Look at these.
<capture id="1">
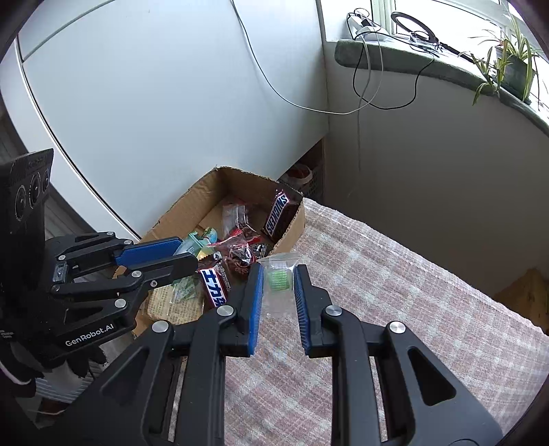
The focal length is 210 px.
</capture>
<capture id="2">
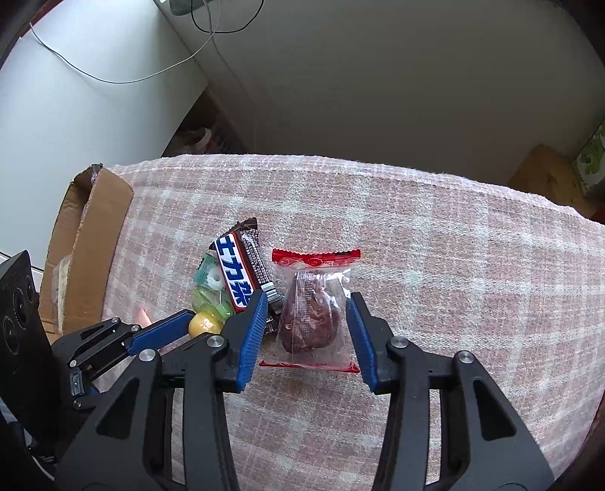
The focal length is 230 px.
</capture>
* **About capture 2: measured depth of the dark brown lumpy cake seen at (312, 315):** 116 mm
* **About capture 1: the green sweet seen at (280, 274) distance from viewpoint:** 122 mm
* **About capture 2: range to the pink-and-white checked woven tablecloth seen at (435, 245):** 138 mm
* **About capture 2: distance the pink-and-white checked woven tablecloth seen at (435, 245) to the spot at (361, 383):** 101 mm
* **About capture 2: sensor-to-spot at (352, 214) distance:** 159 mm
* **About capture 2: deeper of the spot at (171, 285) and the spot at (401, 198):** The spot at (171, 285)
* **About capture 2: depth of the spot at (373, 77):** 404 mm
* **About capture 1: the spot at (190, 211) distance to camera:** 315 mm
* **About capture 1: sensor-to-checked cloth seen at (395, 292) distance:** 217 mm
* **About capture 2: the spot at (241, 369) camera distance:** 71 mm
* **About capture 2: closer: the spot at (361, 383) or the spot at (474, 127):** The spot at (361, 383)
